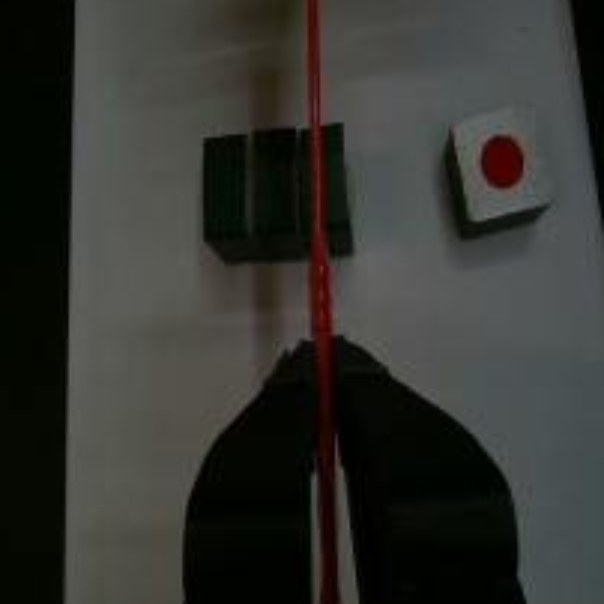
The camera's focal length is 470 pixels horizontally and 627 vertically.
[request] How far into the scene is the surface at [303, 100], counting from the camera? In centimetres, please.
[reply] approx. 24.4 centimetres
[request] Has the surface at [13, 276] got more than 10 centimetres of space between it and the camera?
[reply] yes
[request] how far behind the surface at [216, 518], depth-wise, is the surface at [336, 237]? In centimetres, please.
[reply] approx. 13.7 centimetres
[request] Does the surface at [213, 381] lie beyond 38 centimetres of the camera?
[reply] no
